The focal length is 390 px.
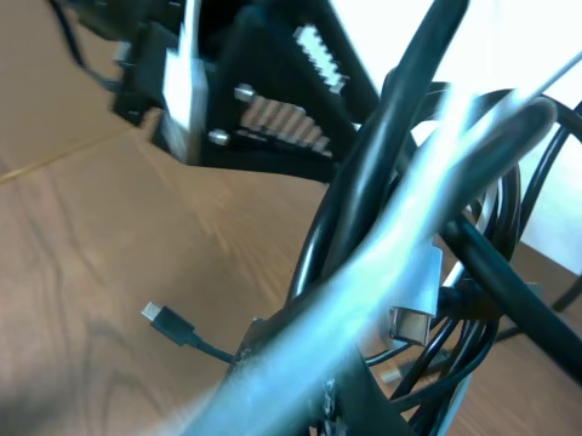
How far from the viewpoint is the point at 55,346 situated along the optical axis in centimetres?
54.7

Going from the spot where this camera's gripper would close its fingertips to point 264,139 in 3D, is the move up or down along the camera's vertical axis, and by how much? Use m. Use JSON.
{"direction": "up", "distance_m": 0.065}

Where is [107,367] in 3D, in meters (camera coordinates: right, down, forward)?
(-0.244, 0.198, 0.517)

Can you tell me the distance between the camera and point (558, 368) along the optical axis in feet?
1.493

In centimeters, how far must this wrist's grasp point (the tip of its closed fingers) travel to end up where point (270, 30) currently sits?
9.6

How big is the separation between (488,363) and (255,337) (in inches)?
19.02

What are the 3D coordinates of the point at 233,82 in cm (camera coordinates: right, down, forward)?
(-1.9, -4.5, 13.1)

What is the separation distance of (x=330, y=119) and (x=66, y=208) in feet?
2.503

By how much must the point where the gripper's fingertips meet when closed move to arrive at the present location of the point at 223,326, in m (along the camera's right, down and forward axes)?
(-0.092, 0.115, 0.448)

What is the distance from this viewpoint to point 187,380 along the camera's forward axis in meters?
0.494

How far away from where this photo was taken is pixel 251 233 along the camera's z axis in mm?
661

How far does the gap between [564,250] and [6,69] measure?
1007mm

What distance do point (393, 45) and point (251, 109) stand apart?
542 mm

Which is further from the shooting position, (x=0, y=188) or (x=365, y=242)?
(x=0, y=188)

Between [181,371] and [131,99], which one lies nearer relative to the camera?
[131,99]

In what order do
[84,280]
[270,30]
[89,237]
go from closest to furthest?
[270,30] < [84,280] < [89,237]

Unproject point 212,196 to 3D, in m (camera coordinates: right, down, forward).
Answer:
(-0.147, -0.040, 0.738)

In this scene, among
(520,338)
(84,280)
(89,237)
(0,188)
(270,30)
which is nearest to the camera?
(270,30)

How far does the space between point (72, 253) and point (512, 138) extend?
73.1 centimetres

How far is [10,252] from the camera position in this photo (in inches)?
27.20

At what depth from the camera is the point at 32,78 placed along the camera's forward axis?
2.568 ft

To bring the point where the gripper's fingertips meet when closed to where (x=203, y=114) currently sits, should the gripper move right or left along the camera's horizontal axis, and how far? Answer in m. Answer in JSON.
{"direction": "left", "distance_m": 0.030}

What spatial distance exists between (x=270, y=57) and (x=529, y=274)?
0.557 m

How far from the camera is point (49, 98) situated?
0.820 metres

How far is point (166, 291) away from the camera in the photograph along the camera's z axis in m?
0.596

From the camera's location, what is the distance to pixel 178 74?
132mm
